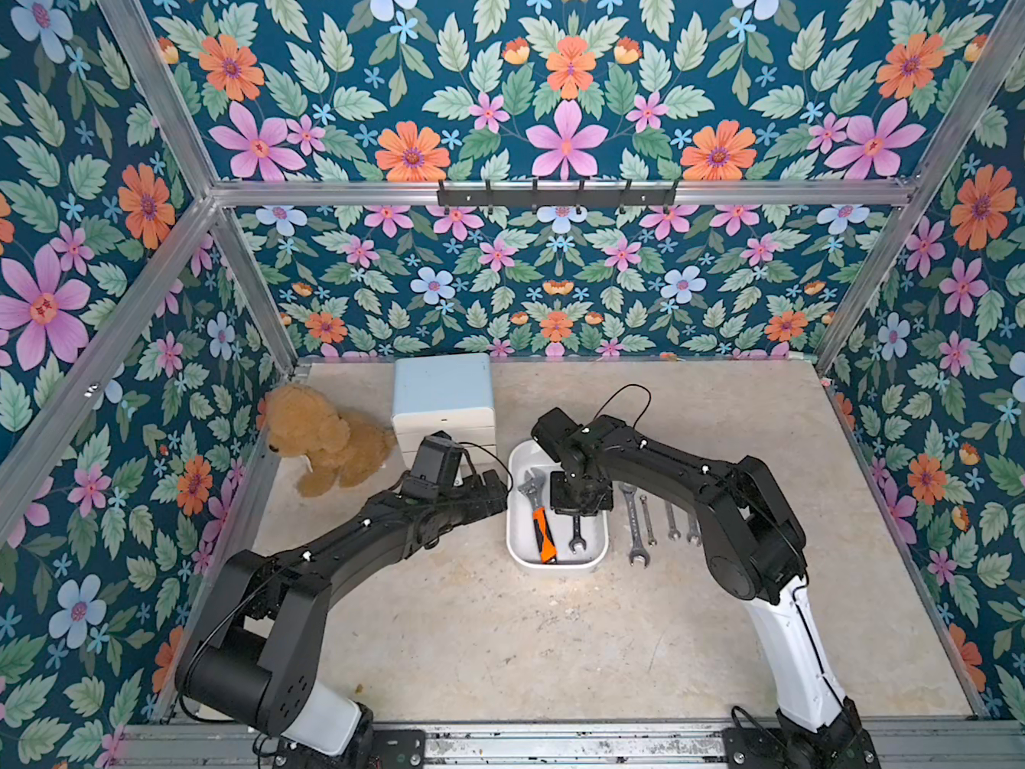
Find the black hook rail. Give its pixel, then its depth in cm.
(490, 198), 93.7 cm
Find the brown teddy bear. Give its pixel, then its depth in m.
(336, 445), 0.921 m
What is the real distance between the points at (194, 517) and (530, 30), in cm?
92.1
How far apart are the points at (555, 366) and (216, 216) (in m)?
0.695
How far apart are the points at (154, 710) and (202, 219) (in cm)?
77.4
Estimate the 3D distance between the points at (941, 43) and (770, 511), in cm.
74.0
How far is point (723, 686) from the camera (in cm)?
81.6
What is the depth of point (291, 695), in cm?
46.0
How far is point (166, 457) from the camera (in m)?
0.883
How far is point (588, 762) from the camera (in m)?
0.761
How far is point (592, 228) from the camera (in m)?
1.029
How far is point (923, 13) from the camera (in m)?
0.767
